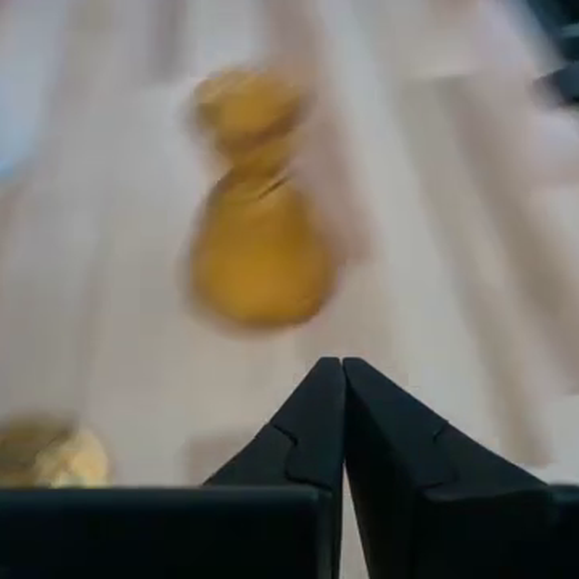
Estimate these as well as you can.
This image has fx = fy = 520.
**Question:** the 3d offset from hand to the ribbed holder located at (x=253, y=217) in hand frame
(A) 2.8 cm to the right; 1.3 cm up; 11.1 cm forward (B) 2.8 cm to the left; 1.3 cm up; 11.1 cm forward
**Answer:** (B)

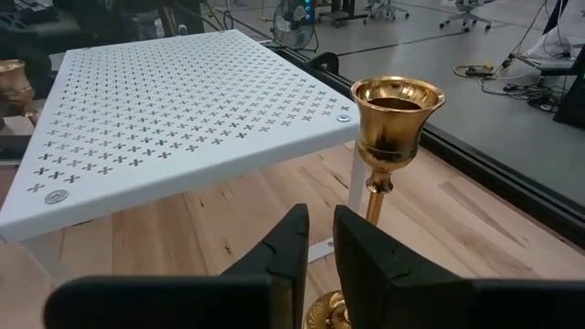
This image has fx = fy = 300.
**Question:** the 3d offset from hand to the brass holder located at (x=388, y=137) in hand frame
(A) 2.4 cm to the right; 2.9 cm down; 0.5 cm forward (B) 2.4 cm to the left; 2.9 cm up; 0.5 cm forward (C) 2.4 cm to the right; 2.9 cm up; 0.5 cm forward (D) 2.4 cm to the left; 2.9 cm down; 0.5 cm forward
**Answer:** (C)

